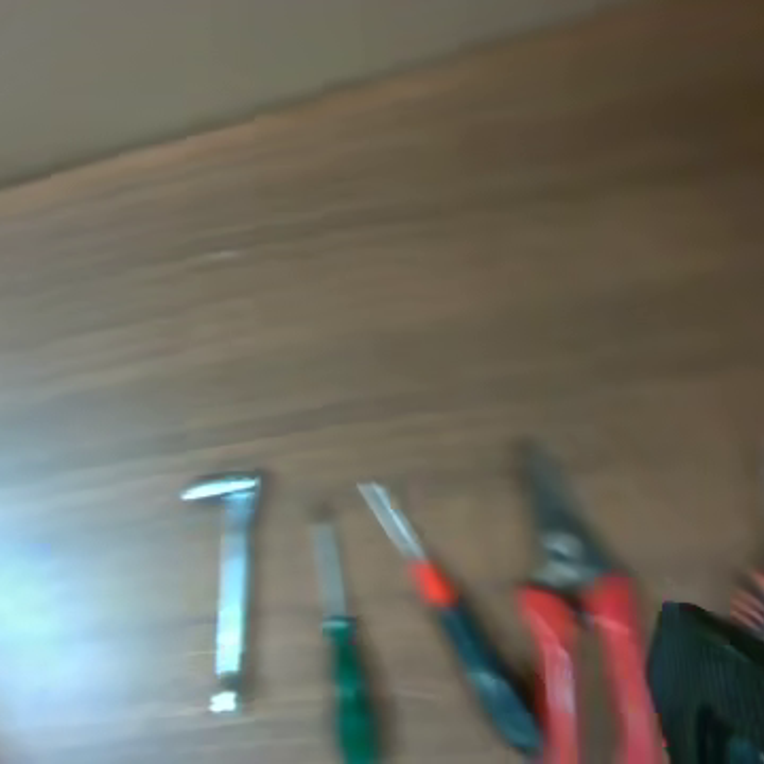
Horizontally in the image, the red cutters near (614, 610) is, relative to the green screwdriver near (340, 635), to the right.
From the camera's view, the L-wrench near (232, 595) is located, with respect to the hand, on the left.
